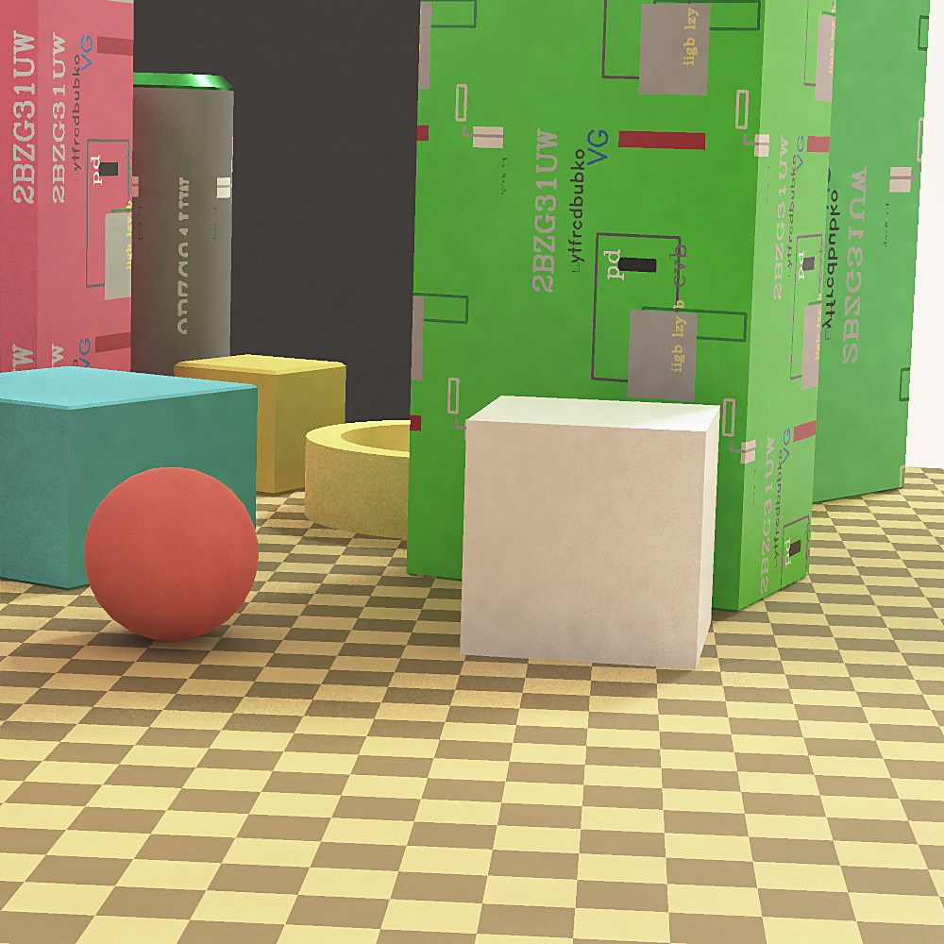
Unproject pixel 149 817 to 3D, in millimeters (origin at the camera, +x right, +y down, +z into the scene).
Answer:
(-55, 59, 419)

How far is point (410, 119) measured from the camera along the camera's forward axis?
4.009 ft

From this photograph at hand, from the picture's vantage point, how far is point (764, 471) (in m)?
0.62

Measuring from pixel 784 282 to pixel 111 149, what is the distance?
243mm

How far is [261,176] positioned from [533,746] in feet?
2.60

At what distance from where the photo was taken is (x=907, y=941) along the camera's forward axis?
1.196 feet

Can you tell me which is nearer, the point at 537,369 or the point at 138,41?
the point at 537,369

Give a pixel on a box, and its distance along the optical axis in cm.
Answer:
[101,446], 62.1 cm

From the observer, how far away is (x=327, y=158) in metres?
1.23

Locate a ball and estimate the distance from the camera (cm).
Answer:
[171,553], 54.0 cm

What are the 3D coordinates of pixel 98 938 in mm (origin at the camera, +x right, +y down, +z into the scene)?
(-54, 68, 356)

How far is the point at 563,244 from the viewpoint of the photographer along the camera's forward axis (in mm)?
620

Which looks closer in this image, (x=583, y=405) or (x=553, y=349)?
(x=583, y=405)

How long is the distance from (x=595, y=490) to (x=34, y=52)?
0.866ft

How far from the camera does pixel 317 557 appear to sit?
67.4 cm

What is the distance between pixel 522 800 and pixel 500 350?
8.48 inches

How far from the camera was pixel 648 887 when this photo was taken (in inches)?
15.24

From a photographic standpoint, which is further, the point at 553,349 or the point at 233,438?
the point at 233,438

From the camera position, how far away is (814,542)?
72.3 cm
